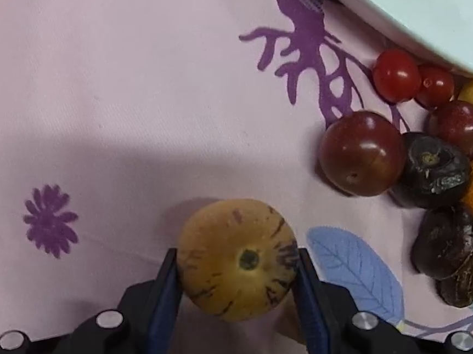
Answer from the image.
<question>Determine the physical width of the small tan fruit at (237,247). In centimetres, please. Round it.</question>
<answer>4 cm</answer>
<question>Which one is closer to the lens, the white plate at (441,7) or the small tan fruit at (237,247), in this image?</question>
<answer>The small tan fruit</answer>
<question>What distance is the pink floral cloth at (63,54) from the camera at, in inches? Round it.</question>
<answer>6 in</answer>
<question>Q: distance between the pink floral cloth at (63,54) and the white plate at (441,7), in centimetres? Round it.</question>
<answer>29 cm</answer>
